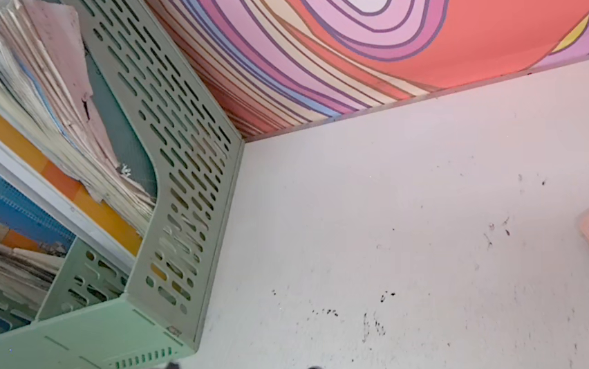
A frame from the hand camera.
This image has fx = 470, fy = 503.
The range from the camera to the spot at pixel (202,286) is 488 mm.
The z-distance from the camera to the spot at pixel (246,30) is 558 mm.
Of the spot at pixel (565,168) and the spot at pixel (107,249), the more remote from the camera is the spot at pixel (107,249).
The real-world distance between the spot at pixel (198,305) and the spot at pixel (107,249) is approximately 92 mm.
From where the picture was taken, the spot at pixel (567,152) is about 376 mm away.
